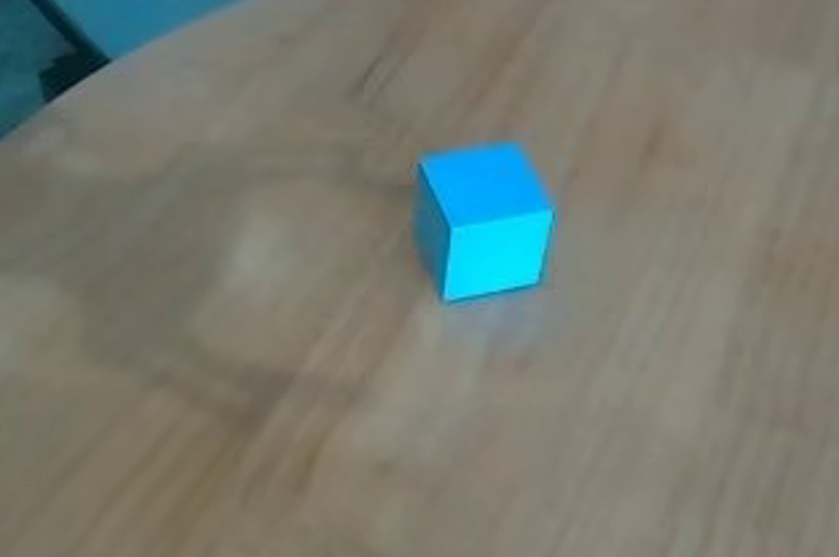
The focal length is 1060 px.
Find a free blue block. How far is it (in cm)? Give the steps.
Position in the image: (486, 210)
Edge pixels: (473, 148), (495, 291)
Apparent size = √((495 - 473)² + (291 - 148)²) = 145 px
True size ≈ 4.2 cm
Distance = focal length · true size / apparent size = 1060 · 4.2 / 145 = 30.7 cm
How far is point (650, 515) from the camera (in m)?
0.268
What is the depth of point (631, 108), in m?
0.372
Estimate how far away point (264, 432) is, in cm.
28.1
